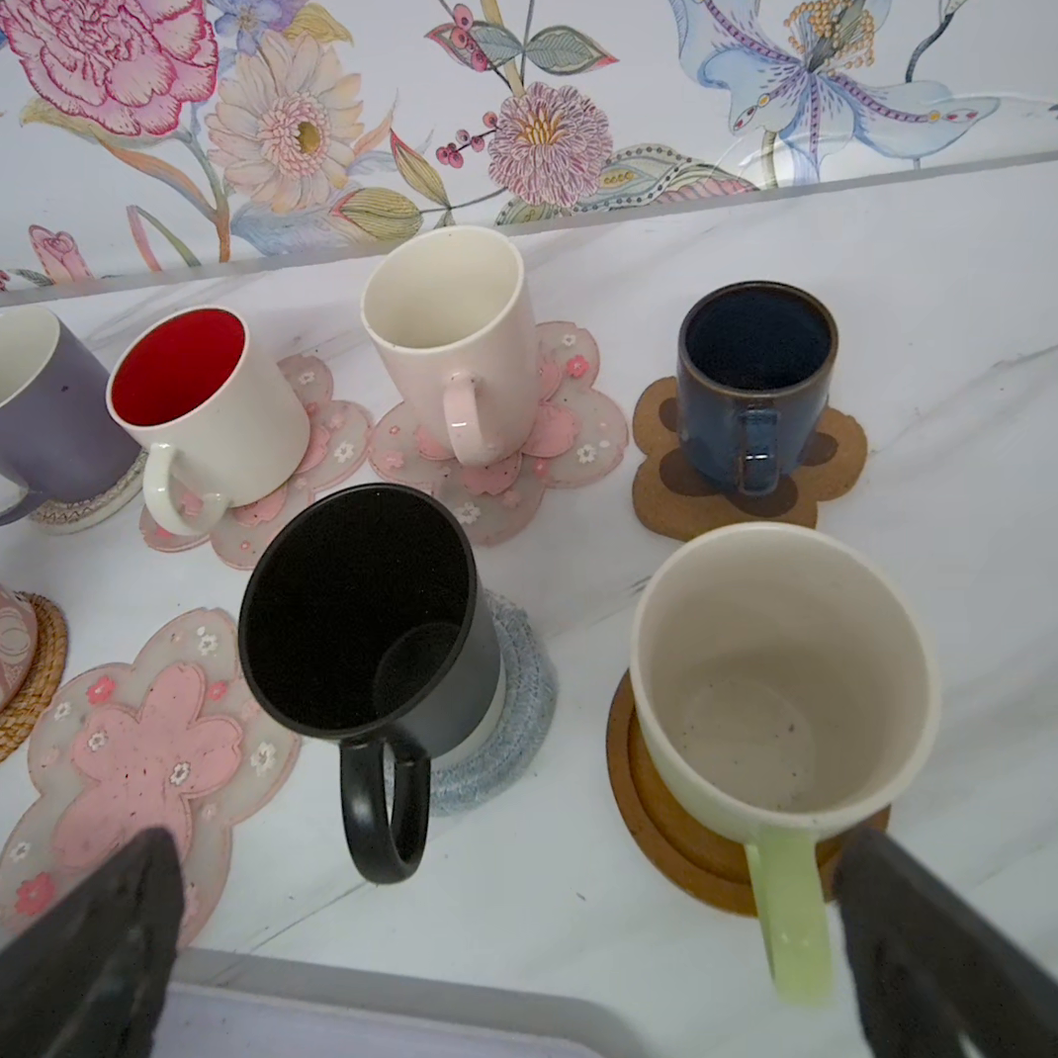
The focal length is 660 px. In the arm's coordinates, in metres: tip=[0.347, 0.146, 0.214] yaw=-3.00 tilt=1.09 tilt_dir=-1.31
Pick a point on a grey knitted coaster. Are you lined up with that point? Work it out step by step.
Grey knitted coaster: pixel (527, 685)
Spot straight below the gripper: (610, 940)
Gap right in the picture ~ -0.029 m
Gap up in the picture ~ 0.095 m
Picture right, in the arm's axes = (cos(yaw), sin(yaw)) = (cos(-3.00), sin(-3.00)) = (-0.990, -0.141)
Picture up, in the arm's axes = (-sin(yaw), cos(yaw)) = (0.141, -0.990)
Move = gap right * picture right + gap up * picture up = -0.029 * (-0.990, -0.141) + 0.095 * (0.141, -0.990) = (0.042, -0.090) m
Goal = tip + move = (0.347, 0.146) + (0.042, -0.090) = (0.389, 0.056) m
Length of the move = sqrt(0.042**2 + (-0.090)**2) = 0.099 m
Lined up (within 0.02 m)? 0.099 >= 0.02, so no
